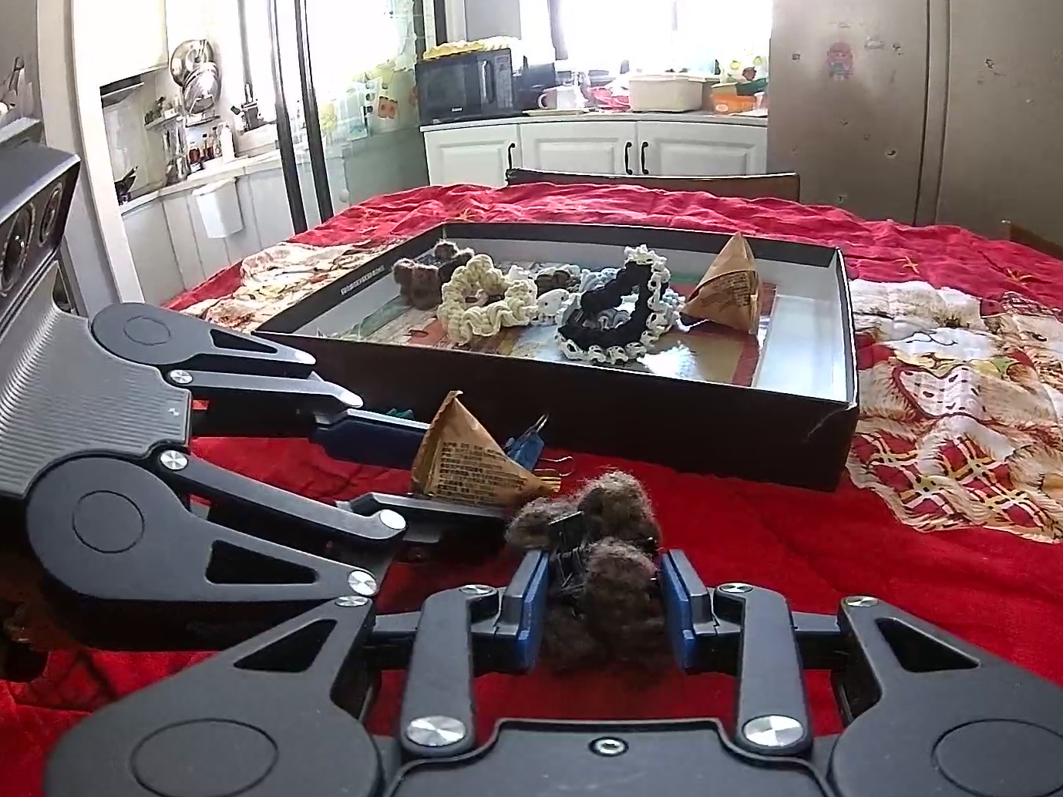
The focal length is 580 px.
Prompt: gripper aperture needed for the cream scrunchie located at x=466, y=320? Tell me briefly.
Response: Somewhere near 60 mm.

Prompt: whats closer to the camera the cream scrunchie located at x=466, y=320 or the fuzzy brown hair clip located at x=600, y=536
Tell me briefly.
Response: I'd say the fuzzy brown hair clip.

